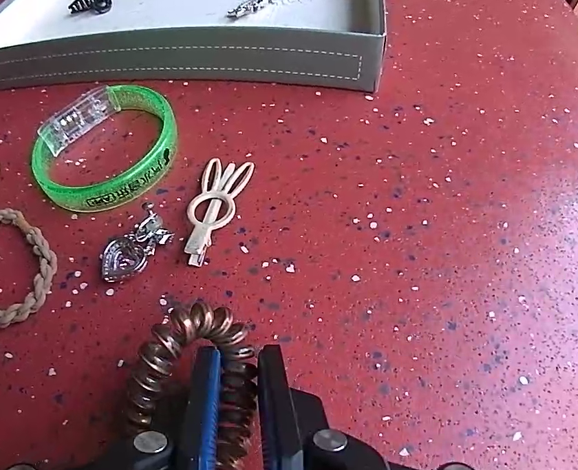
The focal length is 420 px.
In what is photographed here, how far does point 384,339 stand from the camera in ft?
0.477

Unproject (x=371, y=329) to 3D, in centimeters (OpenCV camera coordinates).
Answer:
(3.0, 3.3, 14.8)

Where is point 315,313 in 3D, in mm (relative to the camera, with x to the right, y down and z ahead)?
(10, 28, 151)

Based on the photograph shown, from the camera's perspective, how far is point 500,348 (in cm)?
14.3

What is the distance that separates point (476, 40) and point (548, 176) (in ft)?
0.412

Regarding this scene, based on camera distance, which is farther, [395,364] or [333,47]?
[333,47]

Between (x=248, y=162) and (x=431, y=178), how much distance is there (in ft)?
0.275

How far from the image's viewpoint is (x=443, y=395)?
5.27 inches

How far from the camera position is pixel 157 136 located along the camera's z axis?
0.199 metres

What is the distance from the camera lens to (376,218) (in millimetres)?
174

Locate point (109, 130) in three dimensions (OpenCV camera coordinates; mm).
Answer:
(-94, -57, 206)

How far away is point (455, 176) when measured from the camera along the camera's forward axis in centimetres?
18.7

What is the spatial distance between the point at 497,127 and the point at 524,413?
0.482 ft

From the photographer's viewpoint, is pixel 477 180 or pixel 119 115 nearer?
pixel 477 180

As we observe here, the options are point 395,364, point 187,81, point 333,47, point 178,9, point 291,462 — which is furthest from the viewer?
point 178,9

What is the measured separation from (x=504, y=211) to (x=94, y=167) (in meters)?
0.196

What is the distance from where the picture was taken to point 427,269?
16.1cm

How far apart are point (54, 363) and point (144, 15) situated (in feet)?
0.815

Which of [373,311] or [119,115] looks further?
[119,115]

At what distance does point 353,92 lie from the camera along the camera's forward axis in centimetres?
21.8

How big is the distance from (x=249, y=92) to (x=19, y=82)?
15.9 centimetres

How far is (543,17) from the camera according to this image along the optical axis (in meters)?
0.294

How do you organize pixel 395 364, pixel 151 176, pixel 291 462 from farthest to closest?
pixel 151 176 → pixel 395 364 → pixel 291 462
